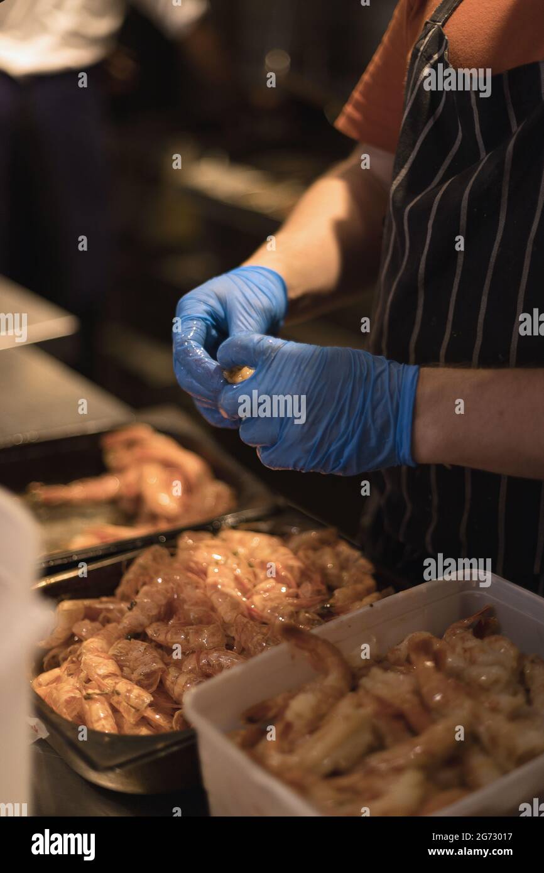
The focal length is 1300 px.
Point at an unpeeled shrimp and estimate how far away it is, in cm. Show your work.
Pixel: (187, 635)
Edges: (146, 632), (224, 638)
Apparent size = √((224 − 146)² + (638 − 632)²) = 78 px
Real size ≈ 6.9 cm
Depth = focal length × real size ÷ apparent size = 1300 × 6.9 ÷ 78 = 115.0 cm
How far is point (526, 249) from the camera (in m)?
1.189
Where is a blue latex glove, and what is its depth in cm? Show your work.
Pixel: (333, 406)
Edges: (219, 362), (411, 430)
Apparent size = √((411 − 219)² + (430 − 362)²) = 204 px
Real size ≈ 18.2 cm
Depth = focal length × real size ÷ apparent size = 1300 × 18.2 ÷ 204 = 116.0 cm
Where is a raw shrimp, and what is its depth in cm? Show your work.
Pixel: (315, 691)
Edges: (290, 750), (326, 640)
Apparent size = √((326 − 290)² + (750 − 640)²) = 116 px
Real size ≈ 8.5 cm
Depth = focal length × real size ÷ apparent size = 1300 × 8.5 ÷ 116 = 95.3 cm
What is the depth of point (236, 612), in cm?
117.5
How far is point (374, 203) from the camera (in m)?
1.497
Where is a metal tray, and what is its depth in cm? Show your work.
Pixel: (166, 747)
Edges: (93, 781), (228, 517)
Apparent size = √((228 − 93)² + (781 − 517)²) = 297 px
Real size ≈ 23.3 cm
Depth = focal length × real size ÷ apparent size = 1300 × 23.3 ÷ 297 = 102.0 cm
